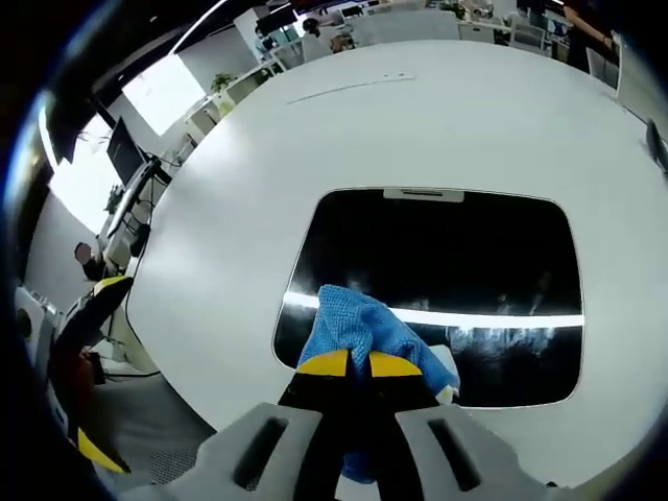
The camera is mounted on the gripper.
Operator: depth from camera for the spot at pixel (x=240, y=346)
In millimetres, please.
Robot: About 169 mm from the camera.
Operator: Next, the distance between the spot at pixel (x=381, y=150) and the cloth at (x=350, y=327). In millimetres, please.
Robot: About 195 mm apart.
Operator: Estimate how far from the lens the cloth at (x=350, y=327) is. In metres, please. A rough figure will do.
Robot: Depth: 0.11 m.
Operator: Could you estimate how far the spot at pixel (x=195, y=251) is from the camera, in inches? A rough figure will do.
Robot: Approximately 10 in.
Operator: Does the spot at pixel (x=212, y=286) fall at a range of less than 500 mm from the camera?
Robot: Yes
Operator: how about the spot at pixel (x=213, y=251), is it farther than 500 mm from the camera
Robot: No
